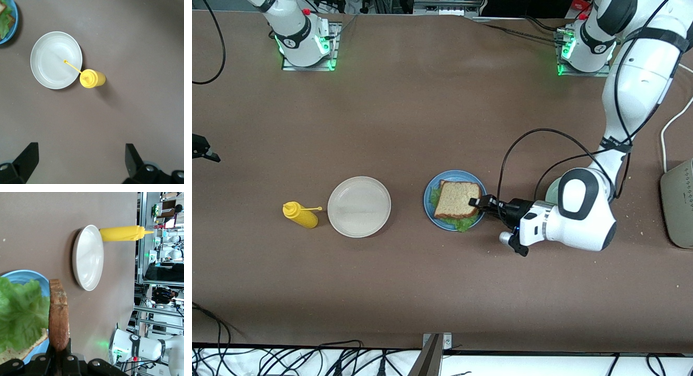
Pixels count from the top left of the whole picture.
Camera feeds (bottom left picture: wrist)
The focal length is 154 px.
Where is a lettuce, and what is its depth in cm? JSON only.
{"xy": [11, 314], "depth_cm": 23.4}
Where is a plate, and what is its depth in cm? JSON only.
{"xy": [27, 276], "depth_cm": 28.3}
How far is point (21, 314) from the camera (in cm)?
24.6
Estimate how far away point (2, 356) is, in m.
0.243
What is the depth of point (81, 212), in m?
0.476
